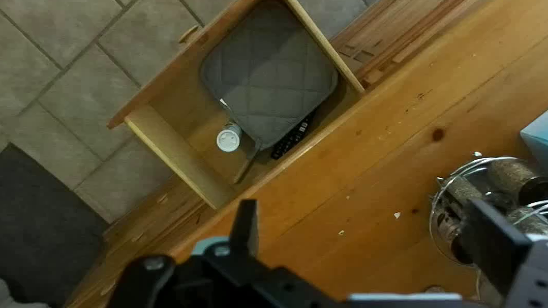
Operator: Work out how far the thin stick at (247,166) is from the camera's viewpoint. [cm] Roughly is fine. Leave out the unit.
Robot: 77
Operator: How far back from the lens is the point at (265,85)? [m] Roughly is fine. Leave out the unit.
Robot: 0.71
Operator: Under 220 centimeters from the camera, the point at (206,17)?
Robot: Yes.
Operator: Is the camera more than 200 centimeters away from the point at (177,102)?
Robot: No.
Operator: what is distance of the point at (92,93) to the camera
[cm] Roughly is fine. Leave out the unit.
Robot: 136
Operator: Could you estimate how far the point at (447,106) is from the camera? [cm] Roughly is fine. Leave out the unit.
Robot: 51
